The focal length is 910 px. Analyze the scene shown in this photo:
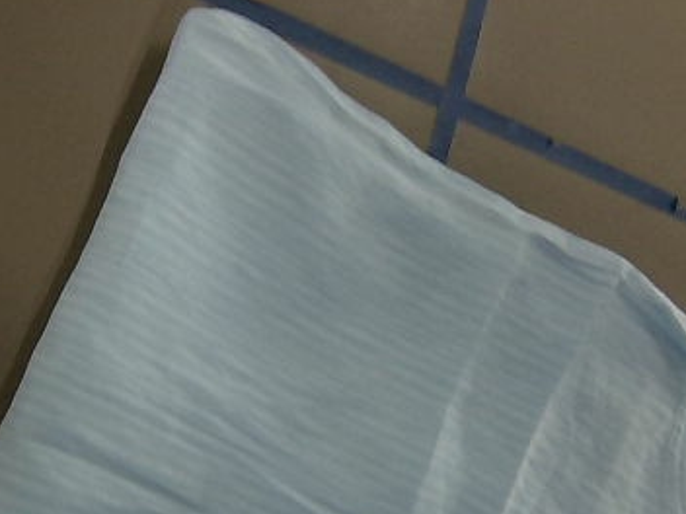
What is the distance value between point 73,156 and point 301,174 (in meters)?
0.09

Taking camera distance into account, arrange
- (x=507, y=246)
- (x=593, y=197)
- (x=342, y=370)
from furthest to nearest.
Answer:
(x=593, y=197) → (x=507, y=246) → (x=342, y=370)

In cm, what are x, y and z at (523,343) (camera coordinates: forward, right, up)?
(39.1, 7.6, -3.7)

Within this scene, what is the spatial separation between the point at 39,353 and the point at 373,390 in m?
0.13

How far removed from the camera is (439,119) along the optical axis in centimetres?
39.0

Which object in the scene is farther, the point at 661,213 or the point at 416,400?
the point at 661,213

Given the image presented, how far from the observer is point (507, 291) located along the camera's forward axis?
0.39 metres

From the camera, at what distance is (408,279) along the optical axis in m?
0.37

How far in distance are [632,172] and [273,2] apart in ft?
0.60

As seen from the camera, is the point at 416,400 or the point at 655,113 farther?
the point at 655,113

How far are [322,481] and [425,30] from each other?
19.1 centimetres

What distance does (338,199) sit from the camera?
1.182 ft

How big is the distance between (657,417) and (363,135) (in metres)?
0.19

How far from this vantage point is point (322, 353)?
0.35 m

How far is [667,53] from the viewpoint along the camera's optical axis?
445mm

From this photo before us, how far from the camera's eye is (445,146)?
1.280ft

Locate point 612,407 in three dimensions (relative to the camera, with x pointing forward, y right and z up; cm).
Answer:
(40.9, 11.8, -6.7)

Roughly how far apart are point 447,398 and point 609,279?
93 millimetres

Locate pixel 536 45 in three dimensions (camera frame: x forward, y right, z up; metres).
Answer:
(0.414, 0.084, 0.092)

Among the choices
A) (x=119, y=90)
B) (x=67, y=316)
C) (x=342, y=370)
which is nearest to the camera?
(x=67, y=316)

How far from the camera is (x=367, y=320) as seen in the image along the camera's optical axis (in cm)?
36.3

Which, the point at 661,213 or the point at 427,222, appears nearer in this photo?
the point at 427,222

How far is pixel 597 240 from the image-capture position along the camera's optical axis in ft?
1.38
